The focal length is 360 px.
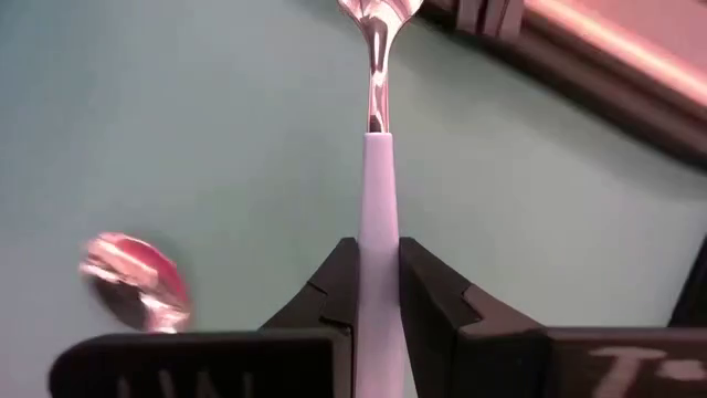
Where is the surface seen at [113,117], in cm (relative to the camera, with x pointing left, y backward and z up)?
(10.5, -15.8, 3.8)

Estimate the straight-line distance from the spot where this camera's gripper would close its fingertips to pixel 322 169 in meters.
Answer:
0.07

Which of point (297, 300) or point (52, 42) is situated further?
point (52, 42)

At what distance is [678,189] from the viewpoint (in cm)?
17.3

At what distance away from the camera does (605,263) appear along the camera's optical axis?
16.8cm

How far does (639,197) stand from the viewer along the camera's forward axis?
17.2cm

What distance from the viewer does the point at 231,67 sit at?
0.539 ft

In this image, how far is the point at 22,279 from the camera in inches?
5.82

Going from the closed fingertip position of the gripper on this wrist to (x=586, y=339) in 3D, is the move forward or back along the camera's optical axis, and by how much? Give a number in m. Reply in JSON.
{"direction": "back", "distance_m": 0.073}

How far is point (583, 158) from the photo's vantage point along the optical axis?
0.17 m

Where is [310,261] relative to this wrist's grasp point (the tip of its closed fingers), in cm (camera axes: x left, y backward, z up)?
(2.8, -4.9, -0.7)

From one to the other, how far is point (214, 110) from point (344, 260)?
0.11 m

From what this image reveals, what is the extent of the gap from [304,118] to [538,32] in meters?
0.11

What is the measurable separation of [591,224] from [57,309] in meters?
0.24

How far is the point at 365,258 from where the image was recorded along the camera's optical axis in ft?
0.32

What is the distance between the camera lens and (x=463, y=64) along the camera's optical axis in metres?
0.17

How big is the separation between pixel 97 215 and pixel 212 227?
1.92 inches

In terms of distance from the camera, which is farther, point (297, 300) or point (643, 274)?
point (643, 274)

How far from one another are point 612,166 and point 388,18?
0.458 ft

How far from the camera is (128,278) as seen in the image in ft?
0.49

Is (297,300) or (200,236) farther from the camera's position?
(200,236)

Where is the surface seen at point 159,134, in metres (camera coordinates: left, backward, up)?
(0.085, -0.159, 0.030)

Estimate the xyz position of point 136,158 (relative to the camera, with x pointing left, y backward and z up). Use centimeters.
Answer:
(9.4, -15.7, 1.9)

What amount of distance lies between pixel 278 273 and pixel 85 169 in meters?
0.10

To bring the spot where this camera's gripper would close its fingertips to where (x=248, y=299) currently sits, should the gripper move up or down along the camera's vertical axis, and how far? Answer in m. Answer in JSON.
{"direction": "down", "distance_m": 0.022}
